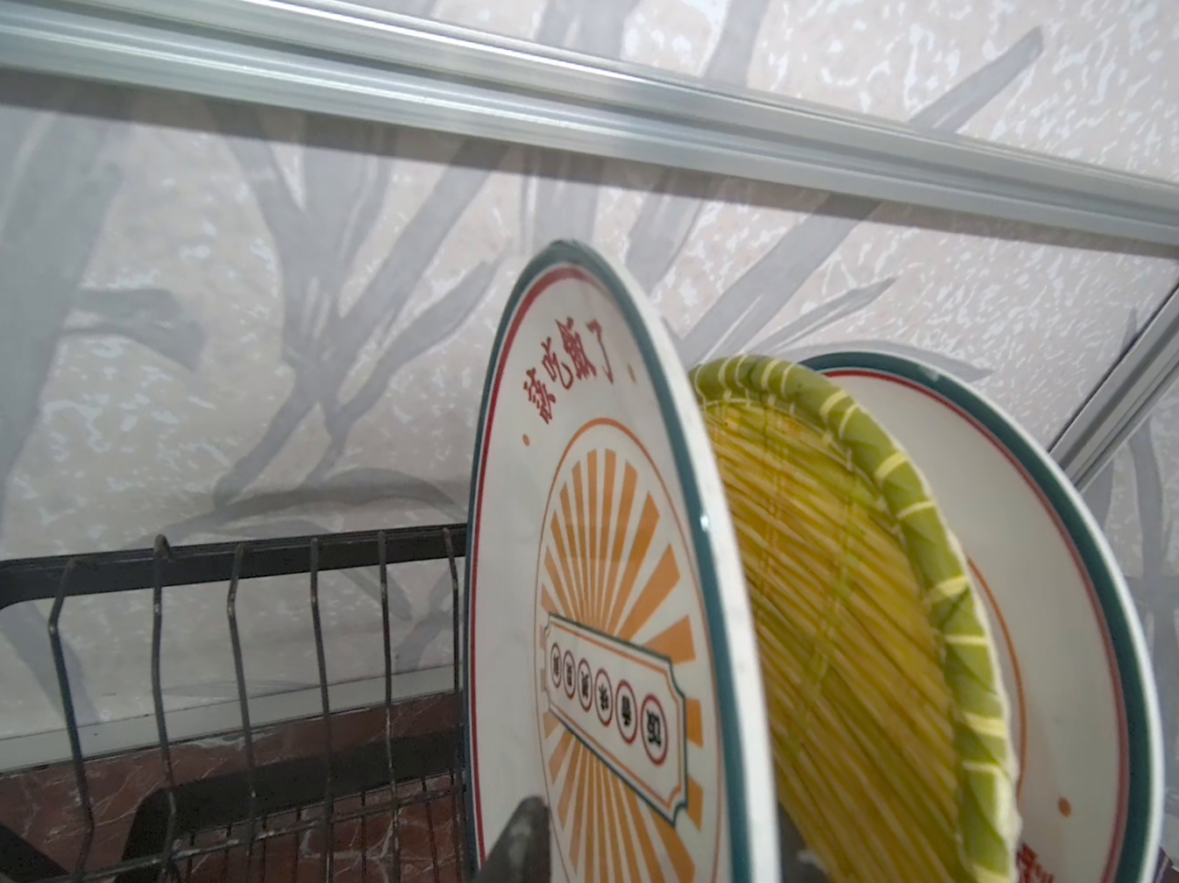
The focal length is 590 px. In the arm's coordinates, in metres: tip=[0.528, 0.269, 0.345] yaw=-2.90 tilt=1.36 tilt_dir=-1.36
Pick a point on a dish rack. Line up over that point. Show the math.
Dish rack: pixel (251, 863)
Where the gripper would land: (647, 822)
Gap right in the picture ≈ -0.194 m
Gap up in the picture ≈ 0.098 m (as if seen from straight overhead; perspective puts the point's pixel below the landing spot)
Picture right, in the arm's axes = (cos(yaw), sin(yaw)) = (cos(-2.90), sin(-2.90)) = (-0.971, -0.239)
Picture up, in the arm's axes = (-sin(yaw), cos(yaw)) = (0.239, -0.971)
Move = gap right × picture right + gap up × picture up = -0.194 × (-0.971, -0.239) + 0.098 × (0.239, -0.971) = (0.212, -0.049) m
New position = tip + move = (0.528, 0.269) + (0.212, -0.049) = (0.740, 0.220) m
Distance to move = √(0.212² + (-0.049)²) = 0.218 m
Lined up already (within 0.02 m)? 0.218 ≥ 0.02, so no
